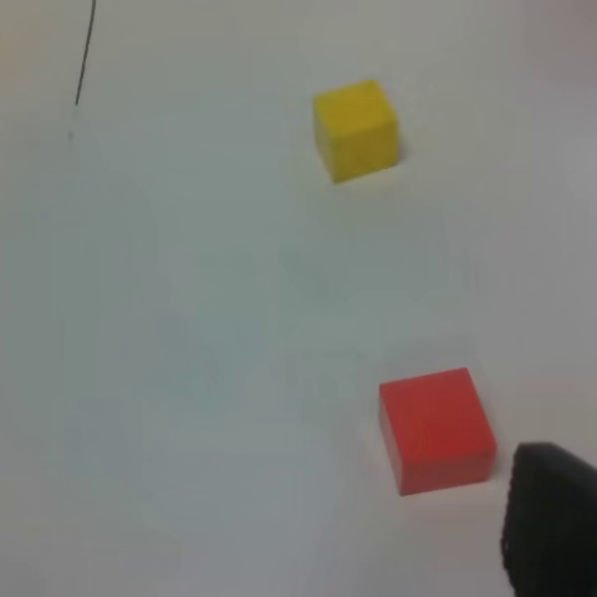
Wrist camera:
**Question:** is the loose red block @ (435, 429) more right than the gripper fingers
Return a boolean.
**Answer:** true

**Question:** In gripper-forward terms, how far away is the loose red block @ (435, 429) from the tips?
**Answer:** 0.161 m

